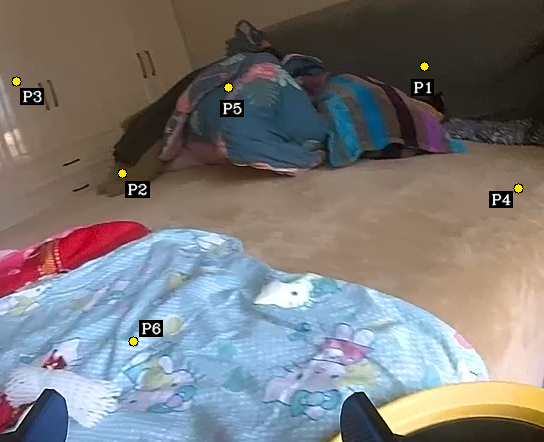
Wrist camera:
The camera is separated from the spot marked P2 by 5 feet.
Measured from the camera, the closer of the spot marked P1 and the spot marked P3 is the spot marked P1.
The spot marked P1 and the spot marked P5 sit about 3 feet from each other.
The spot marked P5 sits 4 feet from the camera.
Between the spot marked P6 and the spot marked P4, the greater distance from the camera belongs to the spot marked P4.
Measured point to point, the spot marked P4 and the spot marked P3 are 10 feet apart.
